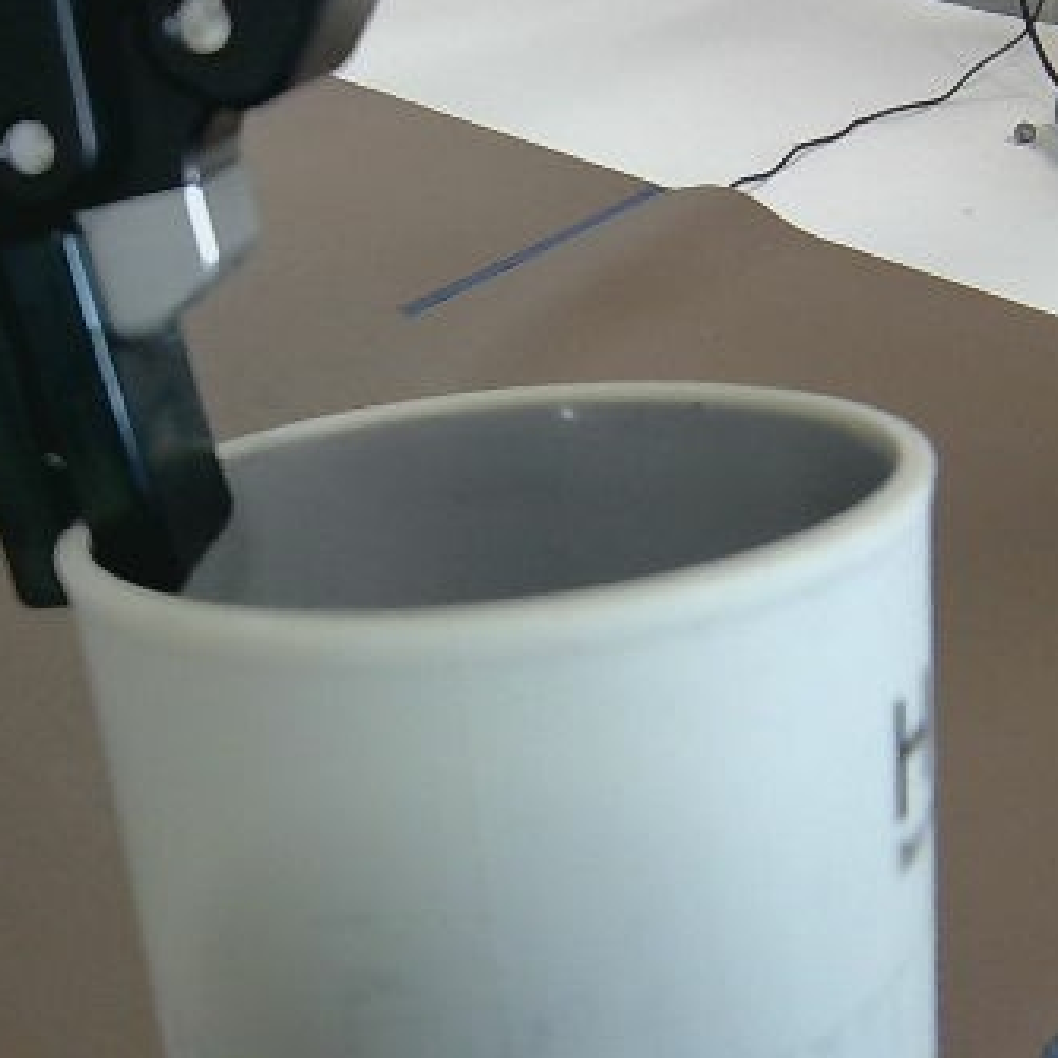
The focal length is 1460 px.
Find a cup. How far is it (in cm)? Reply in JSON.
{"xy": [521, 742], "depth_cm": 13.0}
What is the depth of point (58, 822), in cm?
43.6
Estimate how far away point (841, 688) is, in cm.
13.7
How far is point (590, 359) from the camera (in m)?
0.646
